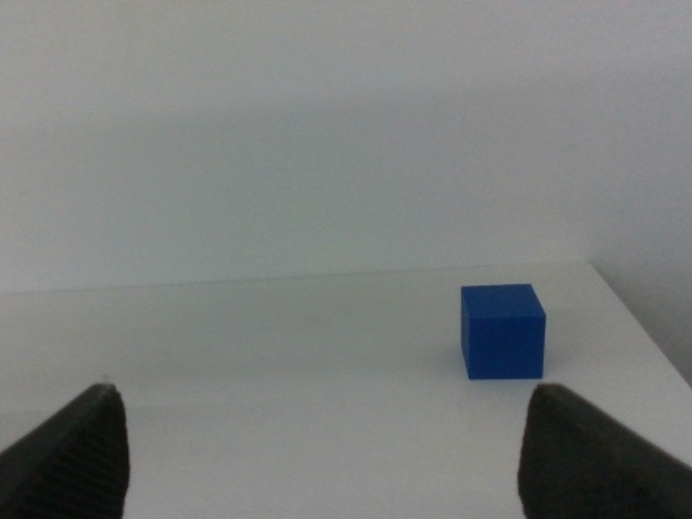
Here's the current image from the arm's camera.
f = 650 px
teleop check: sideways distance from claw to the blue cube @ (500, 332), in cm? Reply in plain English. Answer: 13.6 centimetres right or so.
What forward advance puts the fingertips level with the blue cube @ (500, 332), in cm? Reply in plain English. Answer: Looks like 30.2 centimetres.
